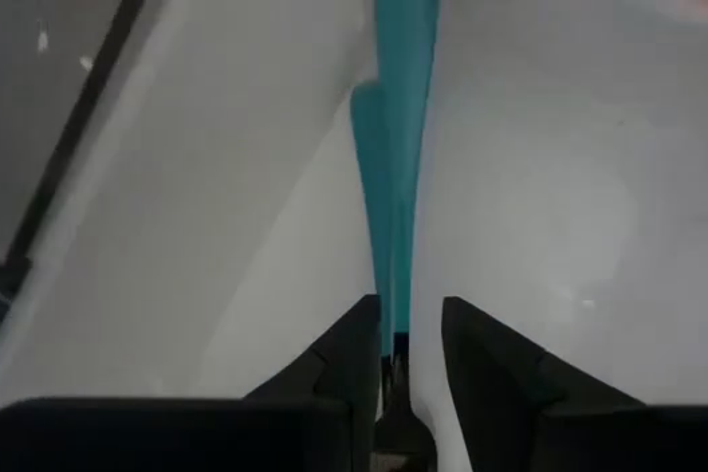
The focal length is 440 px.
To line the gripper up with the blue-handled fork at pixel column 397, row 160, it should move 0.005 m left and 0.034 m up.
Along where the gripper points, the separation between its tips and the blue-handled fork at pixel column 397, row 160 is 0.040 m.
